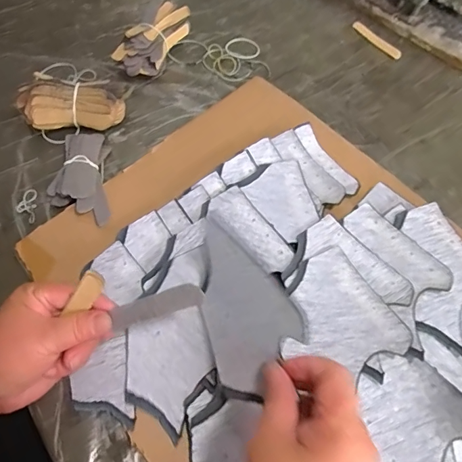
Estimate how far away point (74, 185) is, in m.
0.47
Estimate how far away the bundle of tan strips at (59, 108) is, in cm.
51.1
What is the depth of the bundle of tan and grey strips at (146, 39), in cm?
58.8
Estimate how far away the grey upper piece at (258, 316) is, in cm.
32.0
